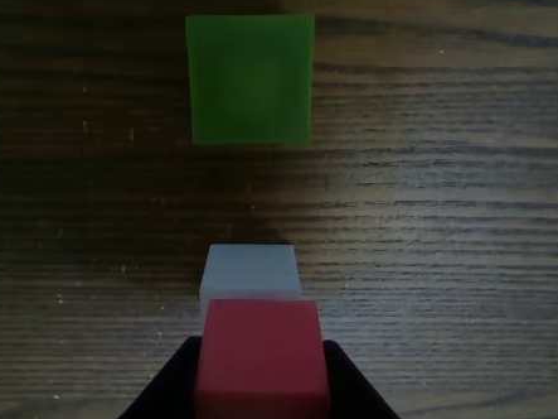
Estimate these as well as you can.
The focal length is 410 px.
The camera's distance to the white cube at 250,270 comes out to 11.0 centimetres.
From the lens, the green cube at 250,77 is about 8.4 centimetres away.
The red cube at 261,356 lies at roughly 8.0 centimetres from the camera.
